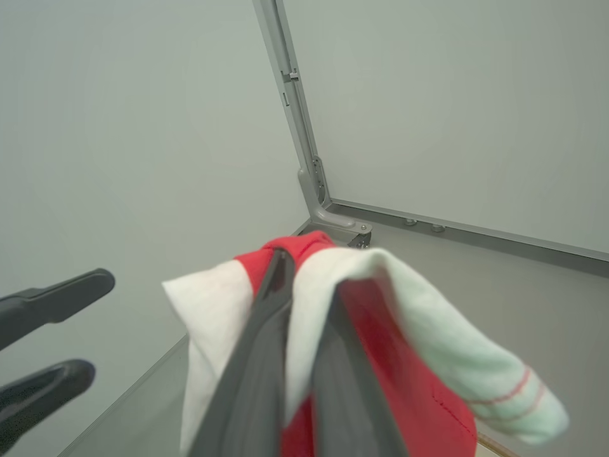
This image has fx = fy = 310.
**Question:** Work out how far the spot at pixel [439, 239] is from the camera's viewpoint.
a. 58 cm
b. 91 cm
**Answer:** b

**Question:** I want to know how far the spot at pixel [180, 76] is from the camera.
a. 60 cm
b. 42 cm
**Answer:** a

**Question:** How far is the spot at pixel [537, 171] from me, looking through this camera?
a. 39 cm
b. 64 cm
**Answer:** b

**Question:** Between the spot at pixel [320, 162] and the spot at pixel [419, 202], which is further from where the shot was taken?
a. the spot at pixel [419, 202]
b. the spot at pixel [320, 162]
**Answer:** b

**Question:** Along the viewing direction, how far away is the spot at pixel [576, 179]?
a. 106 cm
b. 61 cm
c. 186 cm
d. 326 cm
**Answer:** b

**Question:** Is the spot at pixel [502, 200] less than 39 cm from the camera?
a. No
b. Yes
**Answer:** a

